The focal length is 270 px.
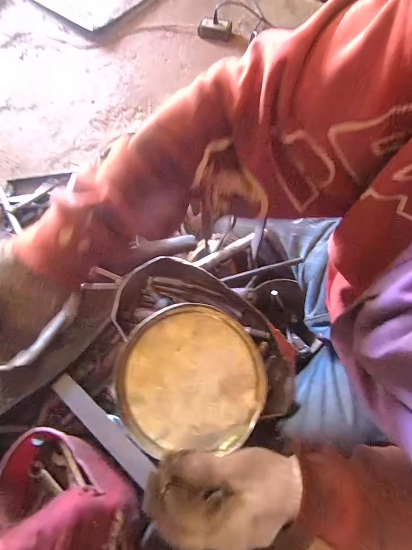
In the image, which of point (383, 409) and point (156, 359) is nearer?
point (383, 409)

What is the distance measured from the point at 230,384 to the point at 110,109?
1.08 meters

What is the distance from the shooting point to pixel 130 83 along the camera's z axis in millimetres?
1035

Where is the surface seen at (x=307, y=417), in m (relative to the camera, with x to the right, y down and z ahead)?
(0.149, 0.210, 0.399)

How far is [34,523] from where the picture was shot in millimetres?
284

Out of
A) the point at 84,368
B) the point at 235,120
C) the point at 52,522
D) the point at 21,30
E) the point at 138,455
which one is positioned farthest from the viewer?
the point at 21,30

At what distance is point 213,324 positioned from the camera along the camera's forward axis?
0.37 metres

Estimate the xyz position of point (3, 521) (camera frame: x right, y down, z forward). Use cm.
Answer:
(-23.1, 28.2, 31.0)

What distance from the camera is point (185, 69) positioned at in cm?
105.8

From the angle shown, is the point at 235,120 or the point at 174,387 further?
the point at 174,387

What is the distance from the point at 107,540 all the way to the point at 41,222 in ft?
1.12

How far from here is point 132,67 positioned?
1.04 meters

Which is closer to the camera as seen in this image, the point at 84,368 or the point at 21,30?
the point at 84,368

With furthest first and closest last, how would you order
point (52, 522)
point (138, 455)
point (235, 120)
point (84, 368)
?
point (84, 368)
point (138, 455)
point (52, 522)
point (235, 120)

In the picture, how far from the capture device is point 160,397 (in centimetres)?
35.2

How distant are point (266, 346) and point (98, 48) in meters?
1.33

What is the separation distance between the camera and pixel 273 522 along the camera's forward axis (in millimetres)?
239

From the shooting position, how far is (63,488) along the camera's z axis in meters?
0.35

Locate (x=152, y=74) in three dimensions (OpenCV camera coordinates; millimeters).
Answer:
(-206, -773, 1047)

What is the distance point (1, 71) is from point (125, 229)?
1.36m

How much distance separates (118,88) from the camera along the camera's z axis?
1.05m

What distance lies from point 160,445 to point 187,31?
55.30 inches

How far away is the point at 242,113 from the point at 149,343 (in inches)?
11.35
